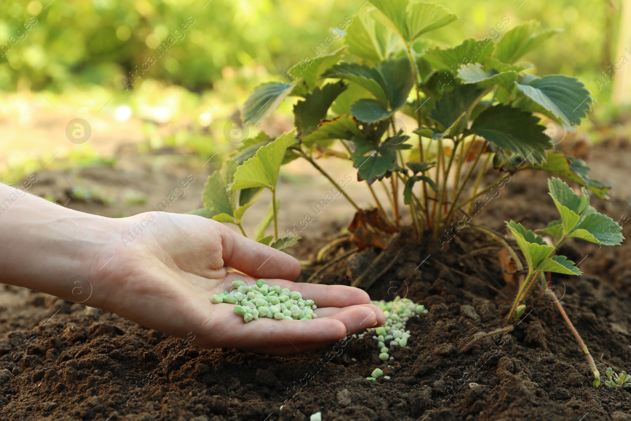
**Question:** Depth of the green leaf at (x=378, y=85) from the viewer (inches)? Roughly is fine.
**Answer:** 17 in.

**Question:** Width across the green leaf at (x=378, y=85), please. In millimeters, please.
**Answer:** 42 mm.

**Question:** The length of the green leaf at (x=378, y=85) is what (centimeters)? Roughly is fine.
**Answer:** 6 cm.

